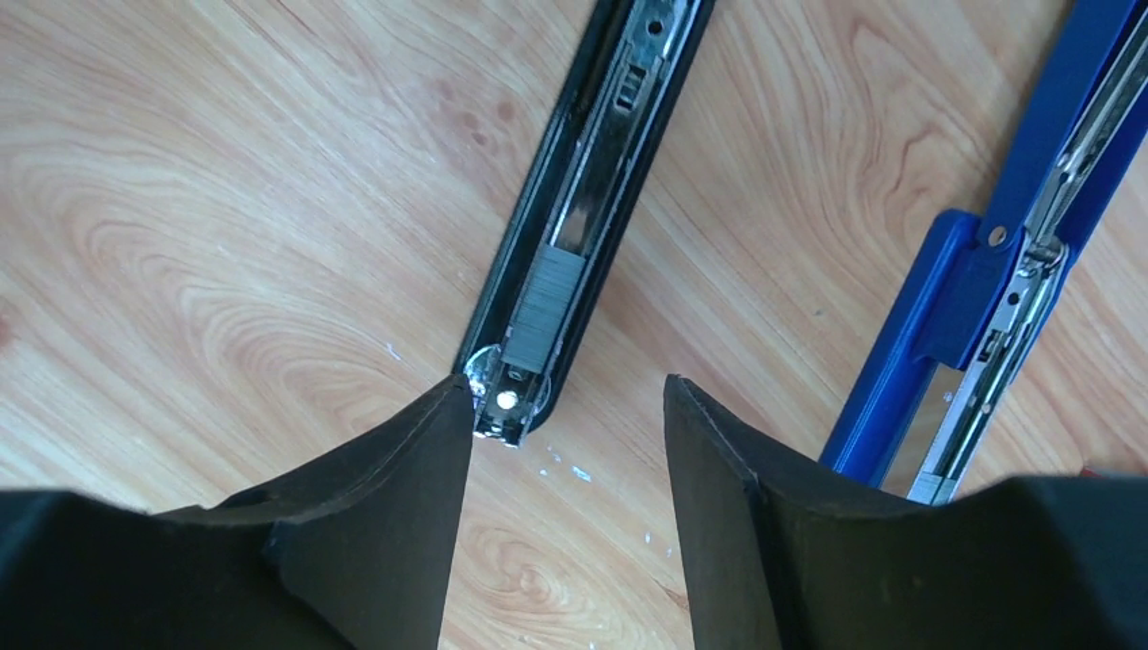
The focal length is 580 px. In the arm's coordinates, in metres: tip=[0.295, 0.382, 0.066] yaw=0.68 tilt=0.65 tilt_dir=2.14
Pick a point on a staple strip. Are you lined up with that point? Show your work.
Staple strip: at (538, 321)
Going straight down, the gripper lands at: (541, 356)
Offset right in the picture ~ -0.001 m
Offset up in the picture ~ 0.010 m
Picture right, in the arm's axes = (cos(yaw), sin(yaw)) = (cos(0.68), sin(0.68)) = (0.778, 0.629)
Picture up, in the arm's axes = (-sin(yaw), cos(yaw)) = (-0.629, 0.778)
Move = offset right * picture right + offset up * picture up = -0.001 * (0.778, 0.629) + 0.010 * (-0.629, 0.778) = (-0.007, 0.007) m
Target = tip + move = (0.295, 0.382) + (-0.007, 0.007) = (0.288, 0.389) m
Length of the move = sqrt((-0.007)**2 + 0.007**2) = 0.010 m
Lined up (within 0.02 m)? 0.010 < 0.02, so yes
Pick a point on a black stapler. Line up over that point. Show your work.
Black stapler: at (586, 202)
Going straight down, the gripper lands at: (541, 356)
Offset right in the picture ~ 0.015 m
Offset up in the picture ~ 0.047 m
Picture right, in the arm's axes = (cos(yaw), sin(yaw)) = (cos(0.68), sin(0.68)) = (0.778, 0.629)
Picture up, in the arm's axes = (-sin(yaw), cos(yaw)) = (-0.629, 0.778)
Move = offset right * picture right + offset up * picture up = 0.015 * (0.778, 0.629) + 0.047 * (-0.629, 0.778) = (-0.018, 0.046) m
Target = tip + move = (0.295, 0.382) + (-0.018, 0.046) = (0.277, 0.428) m
Length of the move = sqrt((-0.018)**2 + 0.046**2) = 0.049 m
Lined up before moving (within 0.02 m)? 0.049 >= 0.02, so no
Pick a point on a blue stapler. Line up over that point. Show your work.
Blue stapler: at (1002, 271)
Going straight down, the gripper lands at: (541, 356)
Offset right in the picture ~ 0.134 m
Offset up in the picture ~ 0.026 m
Picture right, in the arm's axes = (cos(yaw), sin(yaw)) = (cos(0.68), sin(0.68)) = (0.778, 0.629)
Picture up, in the arm's axes = (-sin(yaw), cos(yaw)) = (-0.629, 0.778)
Move = offset right * picture right + offset up * picture up = 0.134 * (0.778, 0.629) + 0.026 * (-0.629, 0.778) = (0.088, 0.105) m
Target = tip + move = (0.295, 0.382) + (0.088, 0.105) = (0.383, 0.487) m
Length of the move = sqrt(0.088**2 + 0.105**2) = 0.137 m
Lined up before moving (within 0.02 m)? 0.137 >= 0.02, so no
